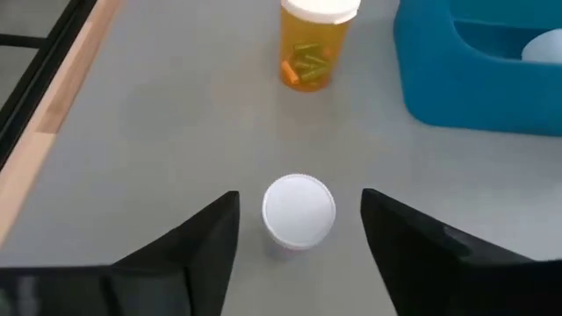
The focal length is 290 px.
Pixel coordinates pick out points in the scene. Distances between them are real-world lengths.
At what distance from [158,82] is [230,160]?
7.5 centimetres

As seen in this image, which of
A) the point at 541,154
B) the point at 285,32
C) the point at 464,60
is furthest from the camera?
the point at 541,154

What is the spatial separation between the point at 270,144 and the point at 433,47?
10.3 cm

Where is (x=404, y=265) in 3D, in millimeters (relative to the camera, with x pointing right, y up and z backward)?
(35, -31, -80)

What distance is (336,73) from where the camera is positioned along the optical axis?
0.201m

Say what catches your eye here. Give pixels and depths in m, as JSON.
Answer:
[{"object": "round white cap", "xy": [299, 211], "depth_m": 0.097}, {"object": "blue plastic bin", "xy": [479, 75], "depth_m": 0.134}]

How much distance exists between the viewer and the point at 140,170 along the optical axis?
0.531 ft

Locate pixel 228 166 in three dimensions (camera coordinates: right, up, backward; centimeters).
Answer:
(-2.9, -0.6, -16.6)

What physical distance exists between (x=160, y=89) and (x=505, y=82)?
19.4 cm

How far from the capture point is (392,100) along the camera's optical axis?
0.193 m

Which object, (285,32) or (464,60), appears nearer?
(464,60)

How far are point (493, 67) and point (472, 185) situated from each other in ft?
0.240

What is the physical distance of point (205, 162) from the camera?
16.6 centimetres

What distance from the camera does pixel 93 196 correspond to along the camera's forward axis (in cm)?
15.4

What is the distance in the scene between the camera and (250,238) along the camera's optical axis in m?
0.149

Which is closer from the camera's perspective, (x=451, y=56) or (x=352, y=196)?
(x=451, y=56)

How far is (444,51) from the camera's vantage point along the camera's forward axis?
14.1 cm

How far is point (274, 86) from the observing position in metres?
0.193
